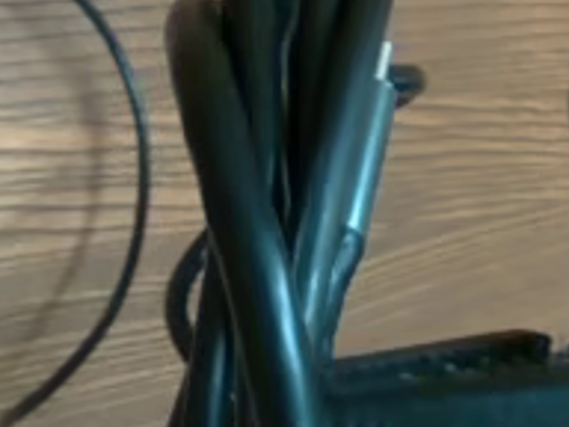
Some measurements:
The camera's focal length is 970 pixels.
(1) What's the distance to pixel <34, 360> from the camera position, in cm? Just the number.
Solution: 38.0
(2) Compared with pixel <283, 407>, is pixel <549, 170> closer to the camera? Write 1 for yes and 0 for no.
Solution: 0
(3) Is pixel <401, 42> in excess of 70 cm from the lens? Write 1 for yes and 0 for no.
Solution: 0
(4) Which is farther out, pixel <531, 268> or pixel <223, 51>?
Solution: pixel <531, 268>
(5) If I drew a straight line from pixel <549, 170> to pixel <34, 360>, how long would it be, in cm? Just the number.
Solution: 39.1
